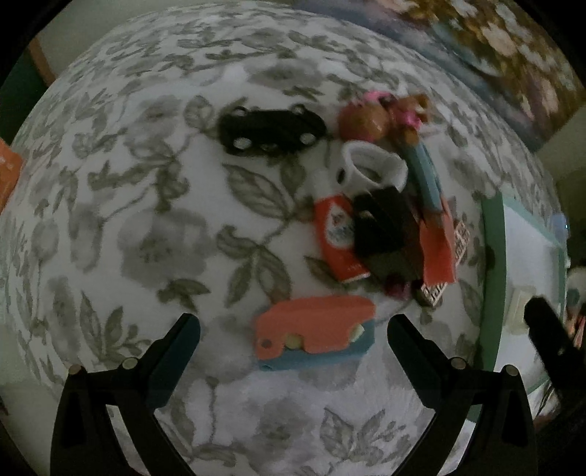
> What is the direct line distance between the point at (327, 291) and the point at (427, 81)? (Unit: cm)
32.6cm.
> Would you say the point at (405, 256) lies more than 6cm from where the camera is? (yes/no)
Yes.
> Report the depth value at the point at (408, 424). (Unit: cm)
12.9cm.
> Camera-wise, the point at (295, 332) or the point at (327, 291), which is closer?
The point at (295, 332).
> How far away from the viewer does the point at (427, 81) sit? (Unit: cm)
20.7cm.
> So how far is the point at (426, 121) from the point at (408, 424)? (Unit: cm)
25.4cm.
